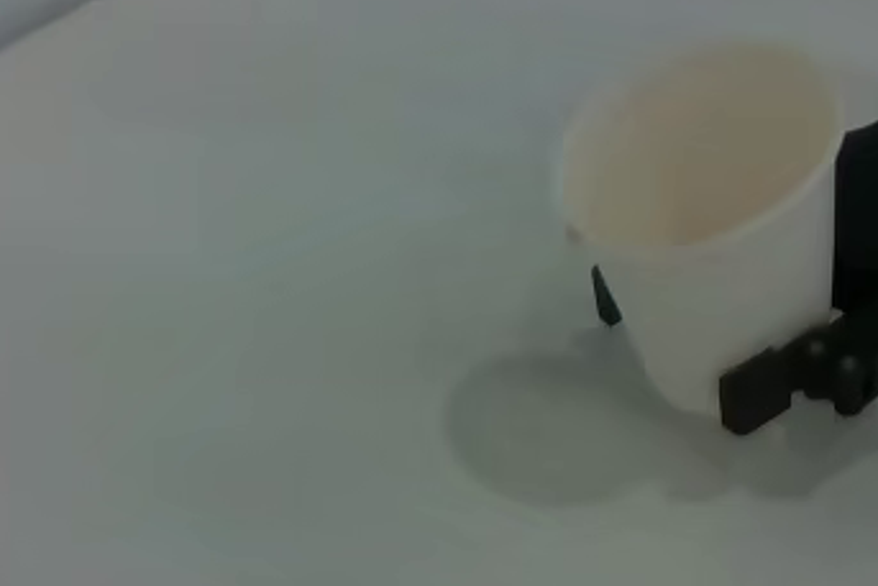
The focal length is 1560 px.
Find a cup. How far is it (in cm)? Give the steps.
Location: (710, 221)
Endpoints: (661, 61), (773, 344)
Apparent size = sqrt((773 - 661)**2 + (344 - 61)**2) = 304 px
Real size ~ 8.1 cm
Distance from the camera = focal length * real size / apparent size = 1560 * 8.1 / 304 = 41.6 cm
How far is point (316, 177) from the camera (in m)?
0.579
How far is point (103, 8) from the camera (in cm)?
69.4
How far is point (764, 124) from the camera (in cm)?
40.7
